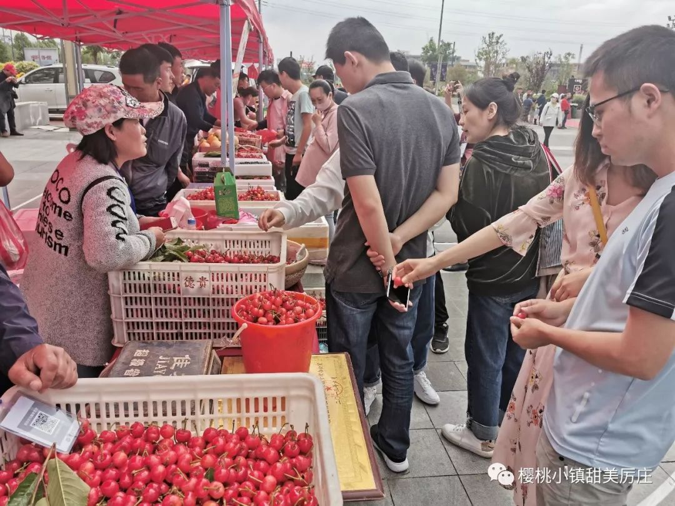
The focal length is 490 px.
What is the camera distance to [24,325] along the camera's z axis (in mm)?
1314

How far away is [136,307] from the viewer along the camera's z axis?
6.52ft

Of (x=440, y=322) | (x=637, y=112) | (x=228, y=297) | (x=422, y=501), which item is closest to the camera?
(x=637, y=112)

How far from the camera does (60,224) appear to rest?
187 centimetres

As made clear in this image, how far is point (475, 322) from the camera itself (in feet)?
8.68

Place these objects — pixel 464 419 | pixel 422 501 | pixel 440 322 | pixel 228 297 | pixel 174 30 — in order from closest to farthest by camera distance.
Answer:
pixel 228 297 → pixel 422 501 → pixel 464 419 → pixel 440 322 → pixel 174 30

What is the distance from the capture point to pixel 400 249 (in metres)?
2.27

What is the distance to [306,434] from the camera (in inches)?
50.8

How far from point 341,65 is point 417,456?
2.11m

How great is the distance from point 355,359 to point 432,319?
916mm

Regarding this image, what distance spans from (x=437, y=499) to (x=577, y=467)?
4.33 ft

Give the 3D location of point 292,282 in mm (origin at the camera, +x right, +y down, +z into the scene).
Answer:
(-270, 173, 2914)

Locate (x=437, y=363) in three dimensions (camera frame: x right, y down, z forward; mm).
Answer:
(760, 841, 3730)

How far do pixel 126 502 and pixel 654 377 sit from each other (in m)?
1.25

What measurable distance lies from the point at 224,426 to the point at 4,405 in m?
0.54

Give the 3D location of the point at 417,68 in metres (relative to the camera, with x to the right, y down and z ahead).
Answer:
(0.66, -1.52, 4.02)

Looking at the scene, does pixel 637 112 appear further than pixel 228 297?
No

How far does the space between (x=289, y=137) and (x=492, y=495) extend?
17.0ft

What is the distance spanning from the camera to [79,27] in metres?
6.00

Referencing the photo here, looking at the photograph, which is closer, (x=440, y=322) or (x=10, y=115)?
(x=440, y=322)

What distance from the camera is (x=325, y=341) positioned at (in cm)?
344

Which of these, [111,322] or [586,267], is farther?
[111,322]

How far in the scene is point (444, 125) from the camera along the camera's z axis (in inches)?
86.0
